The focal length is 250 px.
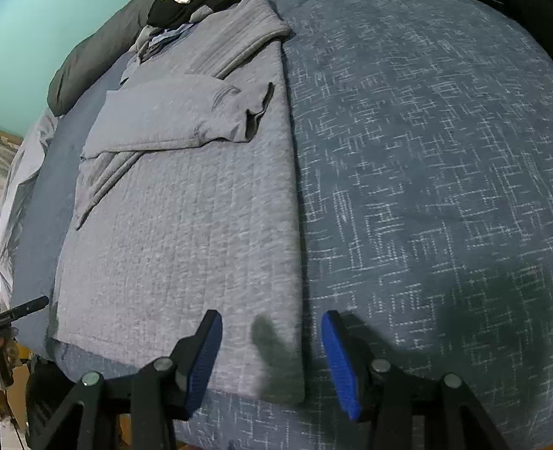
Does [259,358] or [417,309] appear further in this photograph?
[259,358]

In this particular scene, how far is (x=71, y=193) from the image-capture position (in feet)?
1.443

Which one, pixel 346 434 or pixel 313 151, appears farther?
pixel 313 151

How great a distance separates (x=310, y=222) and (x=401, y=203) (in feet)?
0.194

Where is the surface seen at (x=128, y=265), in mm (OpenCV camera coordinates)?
(-165, 41, 241)

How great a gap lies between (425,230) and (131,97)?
0.519m

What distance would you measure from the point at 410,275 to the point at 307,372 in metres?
0.082

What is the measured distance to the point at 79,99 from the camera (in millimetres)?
810

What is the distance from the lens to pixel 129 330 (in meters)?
0.208

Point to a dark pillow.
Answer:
(86,61)

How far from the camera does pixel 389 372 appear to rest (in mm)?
67

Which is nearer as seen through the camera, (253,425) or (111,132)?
(253,425)

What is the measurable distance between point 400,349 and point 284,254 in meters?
0.091

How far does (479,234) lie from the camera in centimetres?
10.8

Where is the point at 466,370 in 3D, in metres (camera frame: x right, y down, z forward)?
(0.099, 0.071, 0.085)

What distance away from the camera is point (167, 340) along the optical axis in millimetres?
183

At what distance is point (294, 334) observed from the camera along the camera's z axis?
5.39 inches

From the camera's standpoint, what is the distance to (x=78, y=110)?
0.734 metres
